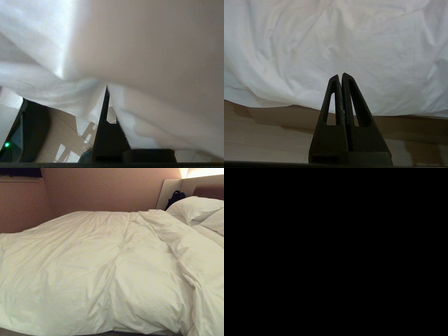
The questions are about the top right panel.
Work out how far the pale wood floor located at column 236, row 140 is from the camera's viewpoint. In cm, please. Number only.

75.9

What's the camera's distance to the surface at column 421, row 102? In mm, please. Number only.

382

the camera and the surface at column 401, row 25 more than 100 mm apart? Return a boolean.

true

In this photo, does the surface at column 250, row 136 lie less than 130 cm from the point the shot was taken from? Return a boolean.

true

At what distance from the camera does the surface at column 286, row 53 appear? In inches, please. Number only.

14.5

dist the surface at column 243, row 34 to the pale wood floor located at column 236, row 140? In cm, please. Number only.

64.8

